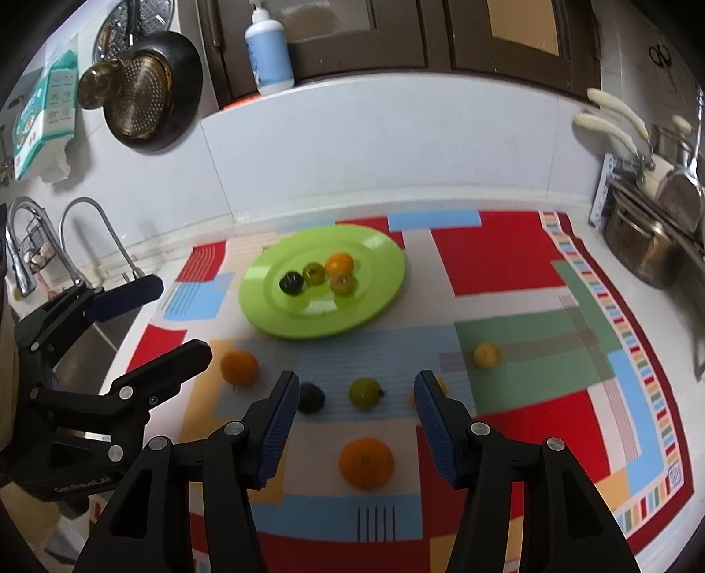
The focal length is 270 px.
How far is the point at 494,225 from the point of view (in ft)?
1.282

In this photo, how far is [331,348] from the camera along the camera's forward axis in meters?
0.278

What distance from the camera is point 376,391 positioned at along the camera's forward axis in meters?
0.217

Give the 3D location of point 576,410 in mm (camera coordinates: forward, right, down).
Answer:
(181, 212, 103)

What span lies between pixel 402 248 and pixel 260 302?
0.689 ft

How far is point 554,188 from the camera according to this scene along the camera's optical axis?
377mm

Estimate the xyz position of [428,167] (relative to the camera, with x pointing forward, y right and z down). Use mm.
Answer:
(381, 114, -214)

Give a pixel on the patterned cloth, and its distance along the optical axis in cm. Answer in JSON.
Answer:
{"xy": [507, 260], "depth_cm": 34.0}

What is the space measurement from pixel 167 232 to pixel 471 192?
592 mm

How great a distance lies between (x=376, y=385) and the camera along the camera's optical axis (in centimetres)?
22.0

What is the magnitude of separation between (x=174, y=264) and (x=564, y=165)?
2.587 ft

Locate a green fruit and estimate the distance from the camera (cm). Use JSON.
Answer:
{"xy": [365, 392], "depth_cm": 21.5}

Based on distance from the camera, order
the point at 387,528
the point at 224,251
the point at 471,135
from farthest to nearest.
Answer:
the point at 224,251
the point at 471,135
the point at 387,528

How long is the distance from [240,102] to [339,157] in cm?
18.6

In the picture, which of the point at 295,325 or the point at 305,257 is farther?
the point at 305,257

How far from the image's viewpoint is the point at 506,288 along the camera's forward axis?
0.996 ft

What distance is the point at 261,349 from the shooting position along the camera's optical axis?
0.288 m

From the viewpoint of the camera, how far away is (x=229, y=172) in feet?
1.246

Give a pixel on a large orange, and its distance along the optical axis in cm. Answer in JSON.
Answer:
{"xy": [366, 462], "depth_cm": 16.4}

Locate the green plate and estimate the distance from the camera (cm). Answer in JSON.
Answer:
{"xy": [378, 251], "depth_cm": 36.2}

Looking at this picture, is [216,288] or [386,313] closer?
[386,313]
